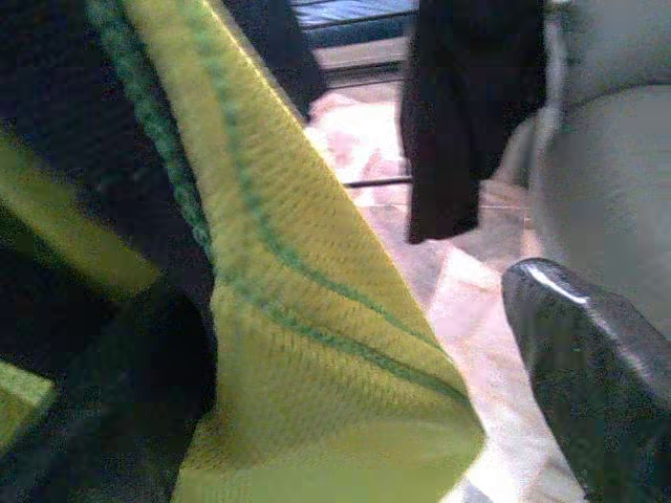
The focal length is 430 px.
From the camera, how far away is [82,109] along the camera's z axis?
0.055 metres

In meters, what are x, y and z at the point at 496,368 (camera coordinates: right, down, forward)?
(0.309, 0.233, 0.808)

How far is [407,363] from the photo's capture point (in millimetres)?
76

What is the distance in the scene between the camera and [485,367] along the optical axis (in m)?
0.812

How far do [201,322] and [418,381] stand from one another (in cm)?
4.1

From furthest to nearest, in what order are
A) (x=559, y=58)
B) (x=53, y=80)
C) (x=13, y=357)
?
(x=559, y=58) → (x=13, y=357) → (x=53, y=80)

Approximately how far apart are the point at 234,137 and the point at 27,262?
5.0cm

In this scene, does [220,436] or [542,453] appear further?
[542,453]

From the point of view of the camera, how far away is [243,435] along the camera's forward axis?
0.238 ft

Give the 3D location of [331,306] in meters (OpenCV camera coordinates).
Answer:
(-0.001, 0.009, 0.064)

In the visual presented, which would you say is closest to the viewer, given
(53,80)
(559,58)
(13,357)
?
(53,80)

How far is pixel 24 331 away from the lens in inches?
2.94

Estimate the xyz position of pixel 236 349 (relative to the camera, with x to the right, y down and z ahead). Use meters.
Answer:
(-0.014, 0.015, 0.061)

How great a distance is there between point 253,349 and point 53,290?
0.144 ft

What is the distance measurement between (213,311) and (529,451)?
809 millimetres

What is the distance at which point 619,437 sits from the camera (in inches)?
2.36

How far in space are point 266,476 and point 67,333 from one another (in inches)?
1.85

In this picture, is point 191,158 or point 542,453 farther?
point 542,453

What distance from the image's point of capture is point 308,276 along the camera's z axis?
61 mm

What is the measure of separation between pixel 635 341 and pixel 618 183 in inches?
23.48

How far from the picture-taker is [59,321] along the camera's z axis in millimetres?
77

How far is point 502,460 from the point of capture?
0.705 metres
